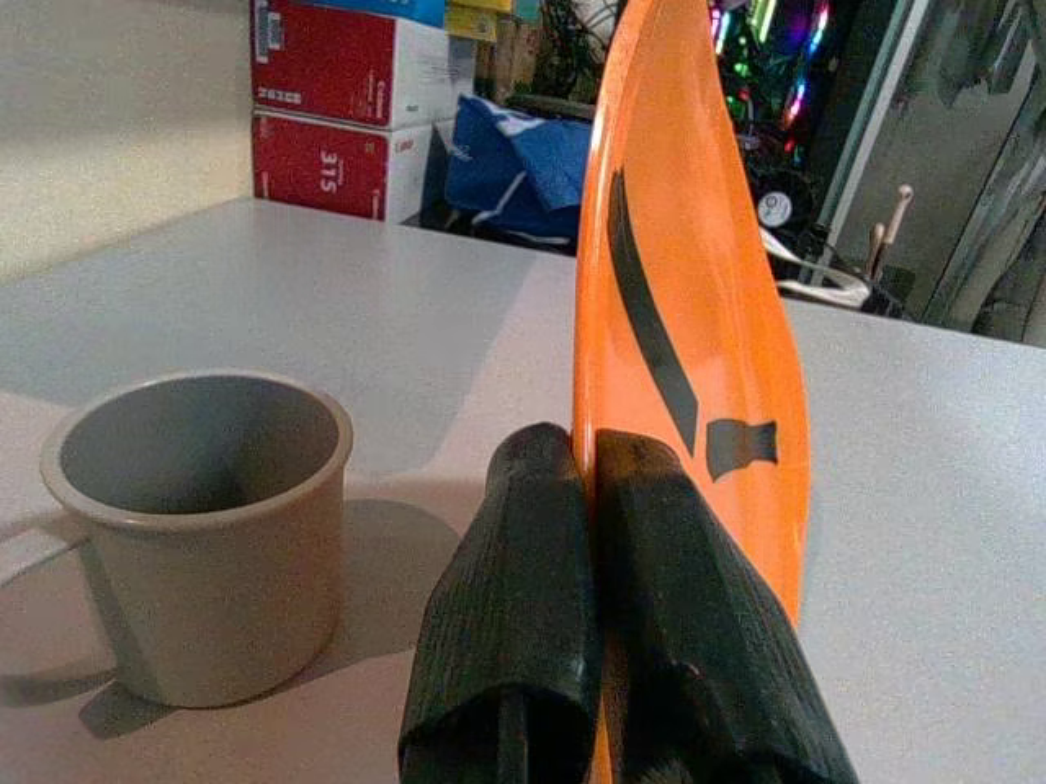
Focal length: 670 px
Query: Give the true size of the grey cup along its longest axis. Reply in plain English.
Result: close to 10.8 centimetres
